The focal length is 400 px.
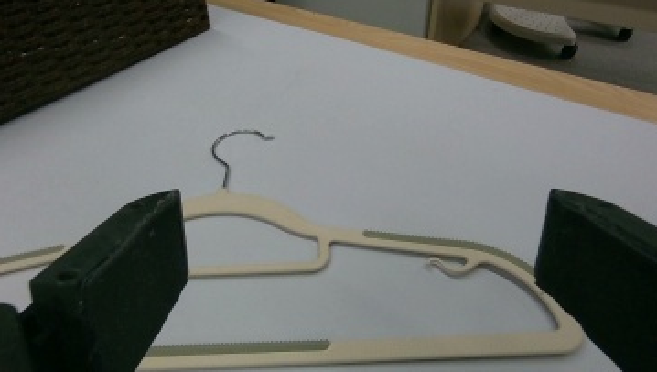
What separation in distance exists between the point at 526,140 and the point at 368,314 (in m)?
0.21

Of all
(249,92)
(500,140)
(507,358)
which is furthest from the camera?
(249,92)

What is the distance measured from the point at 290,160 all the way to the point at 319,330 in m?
0.15

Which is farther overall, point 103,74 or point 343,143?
point 103,74

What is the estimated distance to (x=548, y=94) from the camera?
0.41m

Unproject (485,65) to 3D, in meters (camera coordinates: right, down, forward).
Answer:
(0.184, -0.141, 0.463)

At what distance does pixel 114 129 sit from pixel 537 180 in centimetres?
36.3

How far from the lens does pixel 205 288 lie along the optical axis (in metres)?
0.24

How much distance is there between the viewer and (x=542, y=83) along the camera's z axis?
429 millimetres

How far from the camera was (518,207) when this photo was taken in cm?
27.6

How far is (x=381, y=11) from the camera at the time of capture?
152.0 cm

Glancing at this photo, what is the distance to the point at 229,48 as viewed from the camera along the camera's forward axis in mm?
480

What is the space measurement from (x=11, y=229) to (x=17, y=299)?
6.6cm

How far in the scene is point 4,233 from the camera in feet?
0.90

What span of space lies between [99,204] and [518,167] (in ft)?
1.04

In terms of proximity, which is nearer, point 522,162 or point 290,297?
point 290,297

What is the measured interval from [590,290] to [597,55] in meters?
1.99

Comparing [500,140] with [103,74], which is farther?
[103,74]

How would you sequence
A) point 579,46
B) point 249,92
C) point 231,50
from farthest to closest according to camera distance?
point 579,46, point 231,50, point 249,92

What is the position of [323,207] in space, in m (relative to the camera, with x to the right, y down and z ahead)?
(-0.004, 0.016, 0.283)

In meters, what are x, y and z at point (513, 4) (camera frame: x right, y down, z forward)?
(0.603, -0.592, 1.289)

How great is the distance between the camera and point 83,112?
1.267 ft

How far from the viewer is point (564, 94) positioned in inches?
16.20
